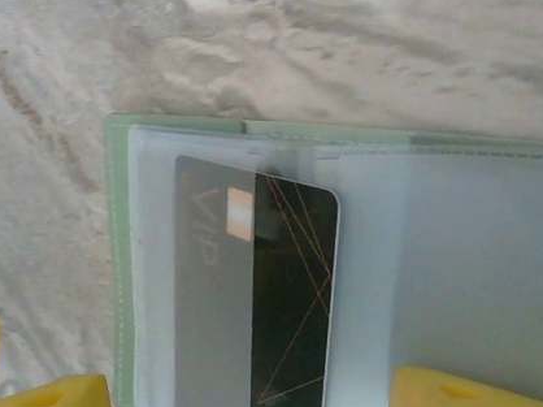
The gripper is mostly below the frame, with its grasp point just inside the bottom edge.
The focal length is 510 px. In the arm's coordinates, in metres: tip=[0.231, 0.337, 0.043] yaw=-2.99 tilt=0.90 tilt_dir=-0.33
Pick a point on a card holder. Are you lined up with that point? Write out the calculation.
Card holder: at (389, 243)
Where the gripper would land if it went straight down: (328, 363)
Gap right in the image ≈ 0.014 m
Gap up in the image ≈ 0.027 m
Image right, in the arm's axes = (cos(yaw), sin(yaw)) = (cos(-2.99), sin(-2.99)) = (-0.989, -0.151)
Image up, in the arm's axes = (-sin(yaw), cos(yaw)) = (0.151, -0.989)
Move = gap right × image right + gap up × image up = 0.014 × (-0.989, -0.151) + 0.027 × (0.151, -0.989) = (-0.010, -0.029) m
Goal = tip + move = (0.231, 0.337) + (-0.010, -0.029) = (0.221, 0.308) m
Distance to move = √((-0.010)² + (-0.029)²) = 0.031 m
Lined up (within 0.02 m)? 0.031 ≥ 0.02, so no
